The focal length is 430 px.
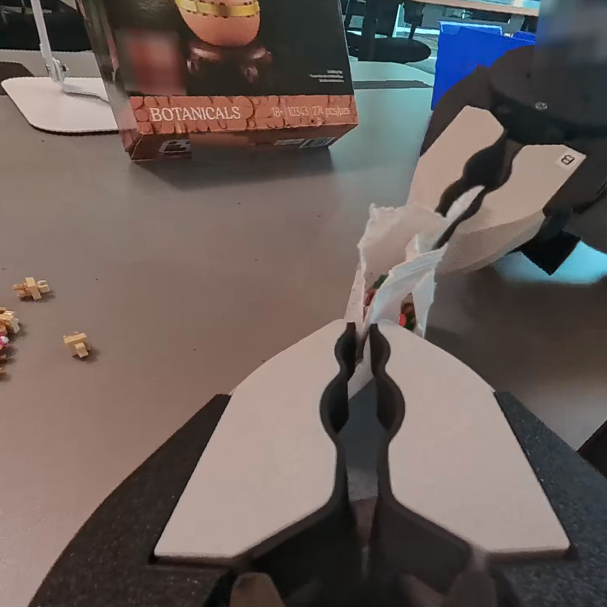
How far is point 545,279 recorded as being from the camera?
28.5 cm

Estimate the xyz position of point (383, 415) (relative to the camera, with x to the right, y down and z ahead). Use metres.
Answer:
(0.021, 0.029, 0.105)

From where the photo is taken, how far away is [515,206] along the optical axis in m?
0.18

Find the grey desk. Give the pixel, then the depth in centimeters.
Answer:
(196,241), 29.1 centimeters

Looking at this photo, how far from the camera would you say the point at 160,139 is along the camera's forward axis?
0.35 m

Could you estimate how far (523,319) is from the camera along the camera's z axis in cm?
24.5

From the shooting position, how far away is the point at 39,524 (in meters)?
0.14

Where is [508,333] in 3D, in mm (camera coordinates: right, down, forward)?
(121, 18, 233)

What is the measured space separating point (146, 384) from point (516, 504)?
0.16m

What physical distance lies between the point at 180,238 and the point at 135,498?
0.23 metres

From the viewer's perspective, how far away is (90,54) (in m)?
0.66

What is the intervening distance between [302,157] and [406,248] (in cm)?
31.4

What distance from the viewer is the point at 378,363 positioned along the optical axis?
0.12m

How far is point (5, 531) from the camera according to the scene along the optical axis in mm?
140

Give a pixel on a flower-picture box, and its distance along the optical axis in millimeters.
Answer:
(207,10), 348 millimeters

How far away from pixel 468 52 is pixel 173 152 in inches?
16.46
